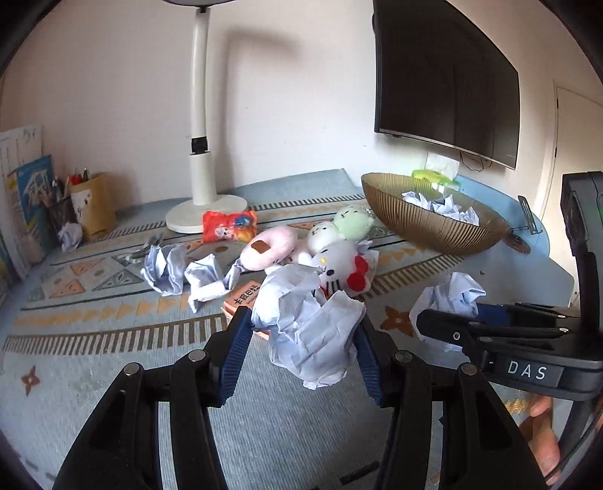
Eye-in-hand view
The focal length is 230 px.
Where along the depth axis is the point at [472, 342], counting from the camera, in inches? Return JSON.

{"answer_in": 3.5}

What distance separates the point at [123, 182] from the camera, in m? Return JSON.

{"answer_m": 0.390}

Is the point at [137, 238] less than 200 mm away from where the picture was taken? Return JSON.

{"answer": false}

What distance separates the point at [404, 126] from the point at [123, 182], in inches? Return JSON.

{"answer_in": 25.7}

